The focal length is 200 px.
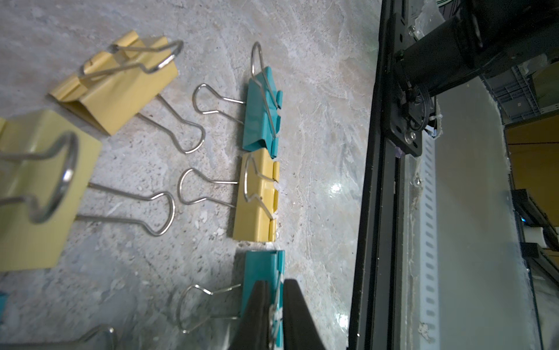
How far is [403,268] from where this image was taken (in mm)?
194

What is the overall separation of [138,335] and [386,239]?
0.199 metres

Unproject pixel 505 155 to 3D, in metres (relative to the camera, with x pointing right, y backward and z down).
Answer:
(0.603, -0.512, -0.056)

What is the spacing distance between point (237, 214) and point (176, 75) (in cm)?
8.4

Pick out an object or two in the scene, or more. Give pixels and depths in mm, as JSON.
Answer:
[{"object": "teal binder clip", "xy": [261, 267], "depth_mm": 106}]

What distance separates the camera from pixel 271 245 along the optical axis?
0.428ft

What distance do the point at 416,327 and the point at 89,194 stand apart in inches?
10.61

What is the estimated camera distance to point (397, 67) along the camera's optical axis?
243 mm

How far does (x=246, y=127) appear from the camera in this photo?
12.8 cm

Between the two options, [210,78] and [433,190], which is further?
[433,190]

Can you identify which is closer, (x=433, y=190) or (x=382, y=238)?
(x=382, y=238)

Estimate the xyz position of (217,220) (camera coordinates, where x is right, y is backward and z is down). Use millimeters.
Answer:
(-35, -115, 23)

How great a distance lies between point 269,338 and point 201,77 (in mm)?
141

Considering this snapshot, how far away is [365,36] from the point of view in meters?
0.247

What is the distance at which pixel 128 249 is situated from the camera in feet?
0.304

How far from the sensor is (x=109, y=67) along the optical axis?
0.094 m

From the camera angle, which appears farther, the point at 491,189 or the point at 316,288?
the point at 491,189

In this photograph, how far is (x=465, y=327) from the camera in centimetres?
23.8
